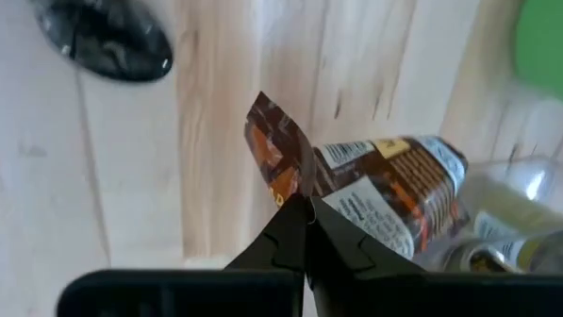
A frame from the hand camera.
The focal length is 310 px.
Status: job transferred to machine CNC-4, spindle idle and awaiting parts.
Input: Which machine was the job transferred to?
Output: The job was transferred to machine CNC-4.
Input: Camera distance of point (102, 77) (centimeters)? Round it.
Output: 14 cm.
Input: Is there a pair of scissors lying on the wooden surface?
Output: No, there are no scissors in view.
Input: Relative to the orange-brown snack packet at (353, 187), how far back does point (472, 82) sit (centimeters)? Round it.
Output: 8 cm.
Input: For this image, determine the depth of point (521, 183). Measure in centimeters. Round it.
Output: 26 cm.
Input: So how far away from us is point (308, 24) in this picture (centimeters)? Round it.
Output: 16 cm.
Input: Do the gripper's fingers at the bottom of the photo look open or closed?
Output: They look closed.
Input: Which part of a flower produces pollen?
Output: Pollen is produced by the anther, which is part of the stamen.
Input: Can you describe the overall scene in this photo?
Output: A dark gripper reaches in from the bottom over a light wooden surface, where a brown and orange packet with pale labels lies. A shiny black object sits at the upper left, a green object is at the upper right, and a clear container holding some items is at the lower right. The picture is somewhat blurry.
